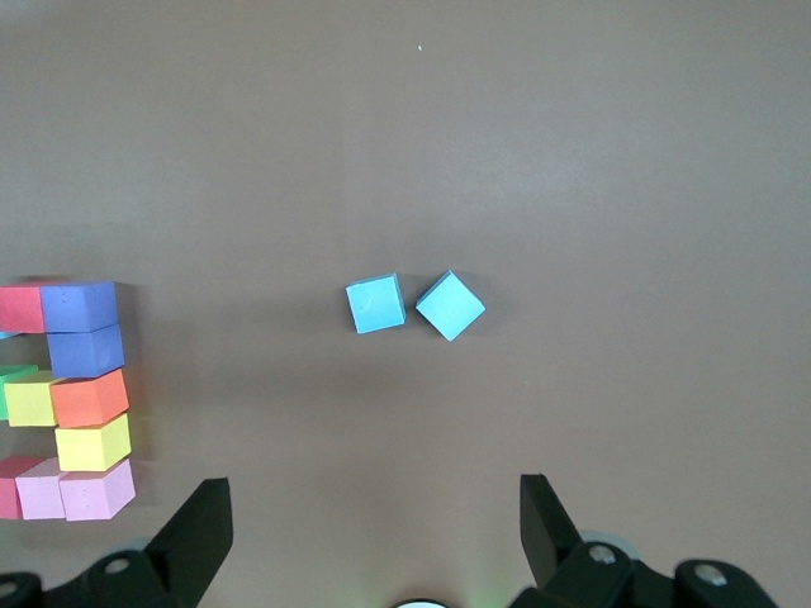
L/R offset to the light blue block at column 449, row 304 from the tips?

Right: 6.4 cm.

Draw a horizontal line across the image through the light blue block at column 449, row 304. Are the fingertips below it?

Yes.

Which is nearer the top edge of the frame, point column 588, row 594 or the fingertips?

The fingertips.

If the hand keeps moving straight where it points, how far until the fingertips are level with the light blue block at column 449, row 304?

44.0 cm.

